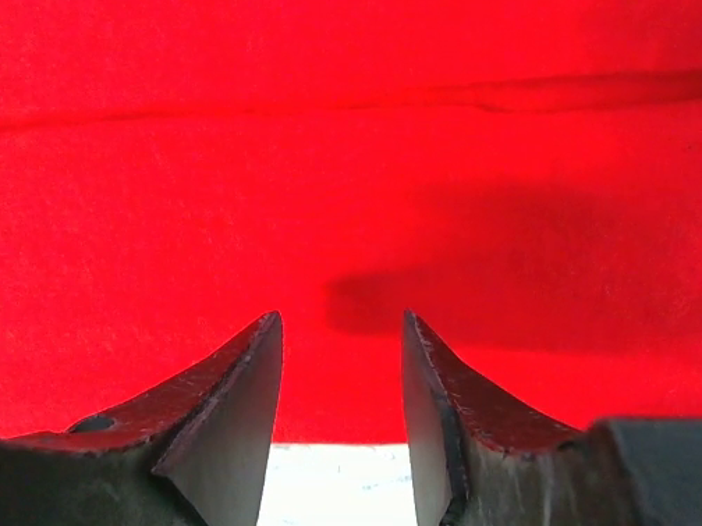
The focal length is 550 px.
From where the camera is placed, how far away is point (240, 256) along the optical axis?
6.71 inches

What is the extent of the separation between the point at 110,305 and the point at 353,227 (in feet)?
0.28

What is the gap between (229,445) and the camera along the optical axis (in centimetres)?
9.4

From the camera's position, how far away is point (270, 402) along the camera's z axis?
13.5cm

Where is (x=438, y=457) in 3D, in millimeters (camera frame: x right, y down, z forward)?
(13, 29, 80)

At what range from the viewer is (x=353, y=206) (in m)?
0.16

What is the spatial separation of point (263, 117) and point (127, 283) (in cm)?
7.2

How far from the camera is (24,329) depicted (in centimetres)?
19.1

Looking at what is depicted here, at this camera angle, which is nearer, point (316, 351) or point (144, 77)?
point (144, 77)

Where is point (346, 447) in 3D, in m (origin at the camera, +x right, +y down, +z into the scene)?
(-0.002, 0.066, 0.196)

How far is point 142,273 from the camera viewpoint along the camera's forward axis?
176mm

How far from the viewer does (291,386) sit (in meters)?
0.19

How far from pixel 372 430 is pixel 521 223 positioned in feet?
0.29

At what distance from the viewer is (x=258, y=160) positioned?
0.521 feet

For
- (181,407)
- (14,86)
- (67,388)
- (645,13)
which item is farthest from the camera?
(67,388)

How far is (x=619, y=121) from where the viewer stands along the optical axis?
5.74 inches

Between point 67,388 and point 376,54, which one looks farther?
point 67,388

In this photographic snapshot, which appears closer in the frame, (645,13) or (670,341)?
(645,13)

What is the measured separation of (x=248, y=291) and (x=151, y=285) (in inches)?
1.28

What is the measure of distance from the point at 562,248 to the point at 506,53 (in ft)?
0.18

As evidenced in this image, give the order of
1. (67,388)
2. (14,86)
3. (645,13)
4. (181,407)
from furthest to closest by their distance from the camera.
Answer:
1. (67,388)
2. (14,86)
3. (645,13)
4. (181,407)

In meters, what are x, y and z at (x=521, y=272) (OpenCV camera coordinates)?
(0.050, 0.003, 0.159)
